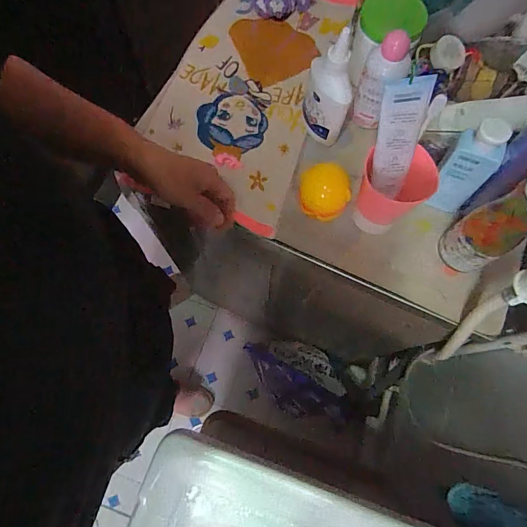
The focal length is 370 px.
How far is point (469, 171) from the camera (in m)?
0.456
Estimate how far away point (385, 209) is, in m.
0.450
